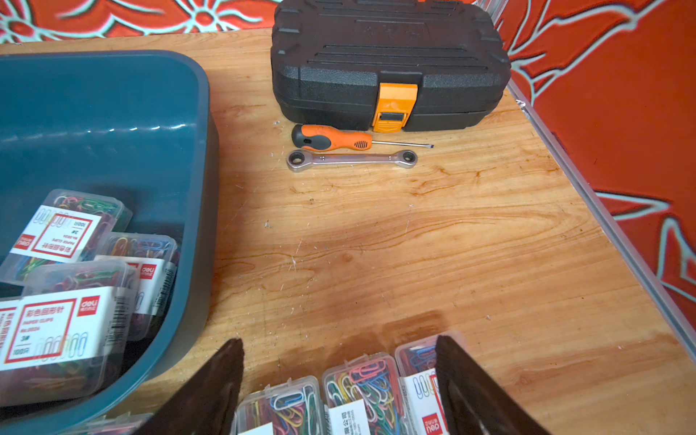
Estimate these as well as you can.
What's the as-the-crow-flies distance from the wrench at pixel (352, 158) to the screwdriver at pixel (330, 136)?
3.1 centimeters
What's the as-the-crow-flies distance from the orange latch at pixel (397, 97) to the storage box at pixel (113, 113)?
27.6 centimeters
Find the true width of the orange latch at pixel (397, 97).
3.7 centimeters
